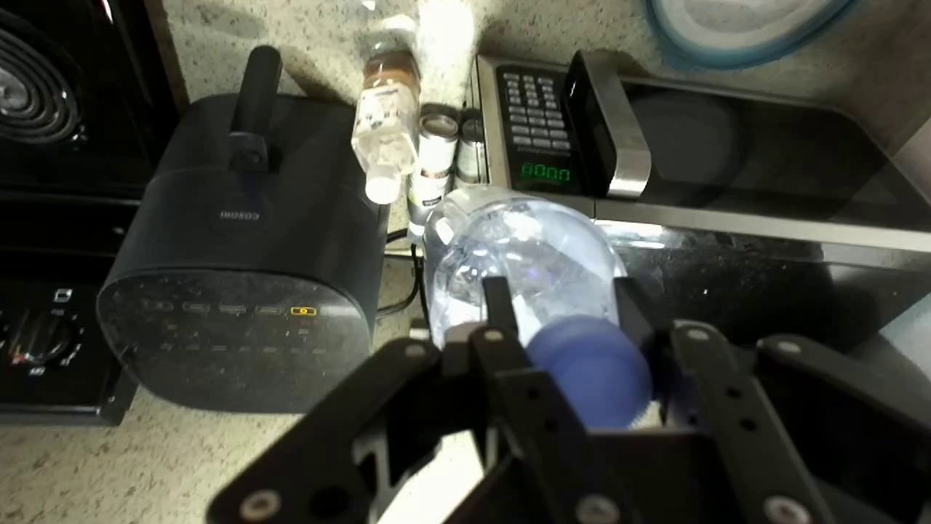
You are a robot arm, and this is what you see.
The breadth of the bottle at pixel (x=386, y=111) is about 2.4 in.
From the lens, the handle at pixel (x=263, y=66) is about 21.8 in away.
